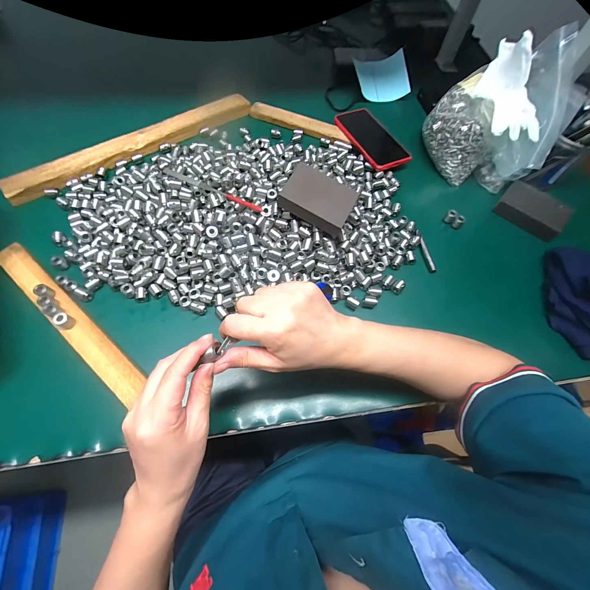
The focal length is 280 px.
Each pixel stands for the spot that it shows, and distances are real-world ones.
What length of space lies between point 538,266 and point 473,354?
0.904 ft

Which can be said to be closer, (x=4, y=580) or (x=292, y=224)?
(x=292, y=224)

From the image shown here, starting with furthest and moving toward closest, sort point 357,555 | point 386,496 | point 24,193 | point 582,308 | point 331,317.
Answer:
1. point 24,193
2. point 582,308
3. point 331,317
4. point 386,496
5. point 357,555

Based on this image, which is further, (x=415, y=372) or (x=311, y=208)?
(x=311, y=208)

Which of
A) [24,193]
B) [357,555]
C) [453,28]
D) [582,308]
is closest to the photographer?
[357,555]

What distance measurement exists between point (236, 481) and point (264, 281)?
340 mm

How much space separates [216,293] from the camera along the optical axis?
0.387 meters

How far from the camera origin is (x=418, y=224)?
61.9cm

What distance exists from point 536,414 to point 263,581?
245mm

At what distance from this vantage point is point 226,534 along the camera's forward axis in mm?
219

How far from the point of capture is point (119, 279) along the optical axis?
371 mm

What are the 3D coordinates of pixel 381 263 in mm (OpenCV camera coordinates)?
(129, -48, 418)

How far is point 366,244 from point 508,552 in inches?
13.64

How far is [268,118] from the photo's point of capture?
56.4 cm

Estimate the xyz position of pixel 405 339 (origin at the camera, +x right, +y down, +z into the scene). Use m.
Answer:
(0.114, 0.046, 0.287)

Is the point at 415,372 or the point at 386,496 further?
the point at 415,372

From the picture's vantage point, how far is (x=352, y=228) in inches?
16.97

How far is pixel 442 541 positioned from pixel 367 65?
0.824 metres

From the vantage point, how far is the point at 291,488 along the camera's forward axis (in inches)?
9.55

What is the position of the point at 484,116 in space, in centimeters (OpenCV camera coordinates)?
(30.7, -29.1, 45.4)

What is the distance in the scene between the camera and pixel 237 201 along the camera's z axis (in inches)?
15.92

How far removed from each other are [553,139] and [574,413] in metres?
0.420

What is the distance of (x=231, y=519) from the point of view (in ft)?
0.749
